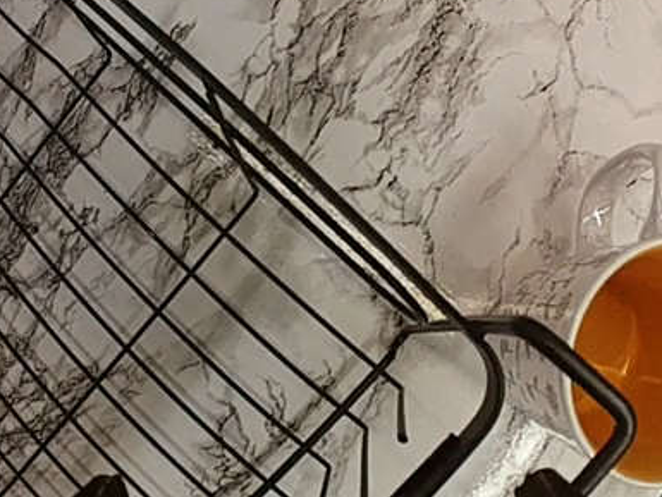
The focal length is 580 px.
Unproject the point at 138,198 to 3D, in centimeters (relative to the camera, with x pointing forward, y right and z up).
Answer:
(30.9, -10.7, 2.7)

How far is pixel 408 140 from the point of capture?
0.30 meters

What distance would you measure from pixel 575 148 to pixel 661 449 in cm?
17.1

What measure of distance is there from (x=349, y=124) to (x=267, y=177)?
0.172ft

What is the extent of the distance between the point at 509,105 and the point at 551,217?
6.5cm

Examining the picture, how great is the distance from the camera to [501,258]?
29.4 centimetres

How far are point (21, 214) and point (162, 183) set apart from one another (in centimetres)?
9.4

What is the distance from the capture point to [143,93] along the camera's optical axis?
1.031ft

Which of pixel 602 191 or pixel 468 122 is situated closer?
pixel 602 191

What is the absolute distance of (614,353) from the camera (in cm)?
27.5

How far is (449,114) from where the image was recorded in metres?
0.30

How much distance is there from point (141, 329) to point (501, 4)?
0.897 ft

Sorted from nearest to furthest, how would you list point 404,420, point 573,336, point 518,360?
point 573,336 → point 518,360 → point 404,420

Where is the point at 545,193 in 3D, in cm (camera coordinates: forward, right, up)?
(29.5, 11.5, 2.8)

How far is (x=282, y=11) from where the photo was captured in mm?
313

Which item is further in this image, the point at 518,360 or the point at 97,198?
the point at 97,198

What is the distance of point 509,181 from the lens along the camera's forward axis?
0.974 ft

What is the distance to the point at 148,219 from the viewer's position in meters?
0.31

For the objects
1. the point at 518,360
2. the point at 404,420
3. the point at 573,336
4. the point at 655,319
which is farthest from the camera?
the point at 404,420

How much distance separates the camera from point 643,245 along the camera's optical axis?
0.17 m

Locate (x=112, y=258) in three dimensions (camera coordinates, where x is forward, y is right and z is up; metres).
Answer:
(0.307, -0.121, -0.007)

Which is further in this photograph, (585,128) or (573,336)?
(585,128)

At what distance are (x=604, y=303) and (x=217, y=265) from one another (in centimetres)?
20.2
